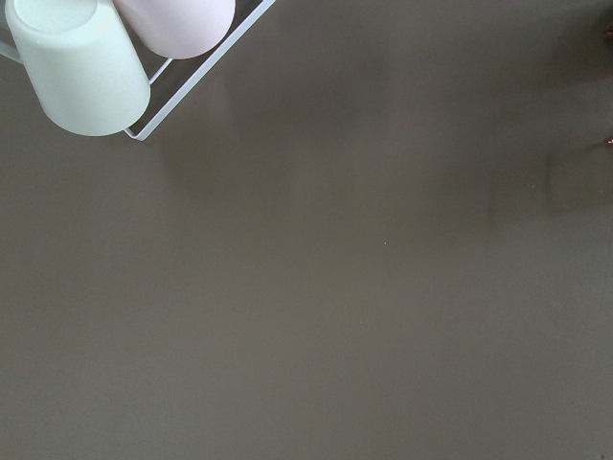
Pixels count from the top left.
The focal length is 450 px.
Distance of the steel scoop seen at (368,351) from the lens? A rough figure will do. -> No steel scoop in view, so I can't say.
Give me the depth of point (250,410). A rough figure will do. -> It's roughly 41 centimetres from the lens.
